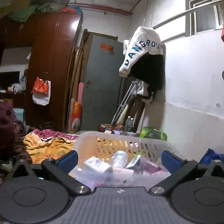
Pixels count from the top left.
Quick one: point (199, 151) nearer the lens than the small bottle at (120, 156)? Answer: no
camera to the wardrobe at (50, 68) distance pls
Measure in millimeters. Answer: 1965 millimeters
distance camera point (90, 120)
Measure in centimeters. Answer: 264 centimeters
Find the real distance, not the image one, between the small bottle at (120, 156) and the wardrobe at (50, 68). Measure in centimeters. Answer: 215 centimeters
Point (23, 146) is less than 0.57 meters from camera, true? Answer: no
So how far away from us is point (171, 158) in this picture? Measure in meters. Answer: 0.11 meters
